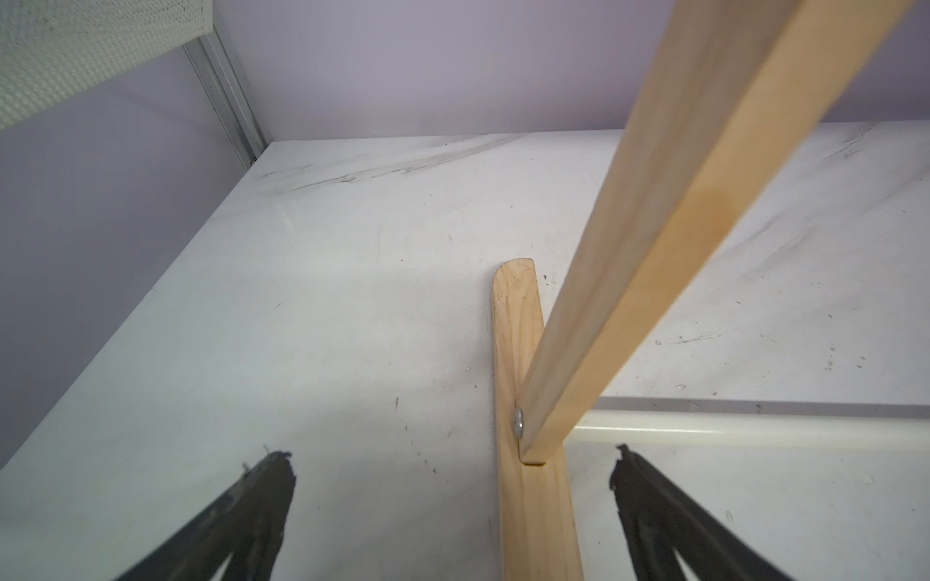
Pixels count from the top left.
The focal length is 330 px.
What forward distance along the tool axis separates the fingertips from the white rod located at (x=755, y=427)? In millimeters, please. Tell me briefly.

Approx. 45 mm.

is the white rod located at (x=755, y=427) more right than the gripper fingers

Yep

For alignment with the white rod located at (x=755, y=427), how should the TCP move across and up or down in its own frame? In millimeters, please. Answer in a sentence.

You'd move 138 mm right and 35 mm down.

